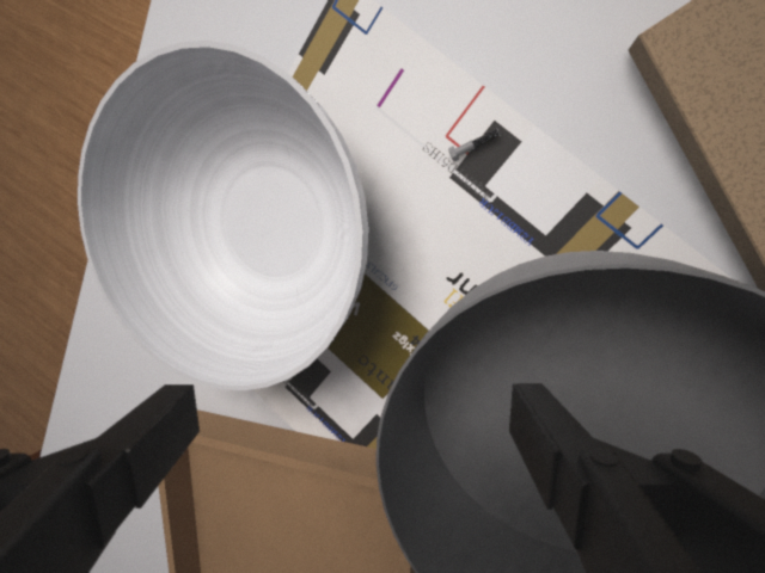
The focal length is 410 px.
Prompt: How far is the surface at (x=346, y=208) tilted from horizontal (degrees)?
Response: 41

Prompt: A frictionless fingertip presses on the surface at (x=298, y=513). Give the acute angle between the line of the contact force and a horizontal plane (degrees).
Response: 90

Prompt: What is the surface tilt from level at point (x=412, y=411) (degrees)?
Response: 84

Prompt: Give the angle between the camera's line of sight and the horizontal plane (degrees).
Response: 68

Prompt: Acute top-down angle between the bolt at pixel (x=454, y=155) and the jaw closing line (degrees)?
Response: 24

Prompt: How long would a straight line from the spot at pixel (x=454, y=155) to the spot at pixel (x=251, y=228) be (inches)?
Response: 6.0

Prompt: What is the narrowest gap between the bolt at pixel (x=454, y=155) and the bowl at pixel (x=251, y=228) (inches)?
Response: 2.2

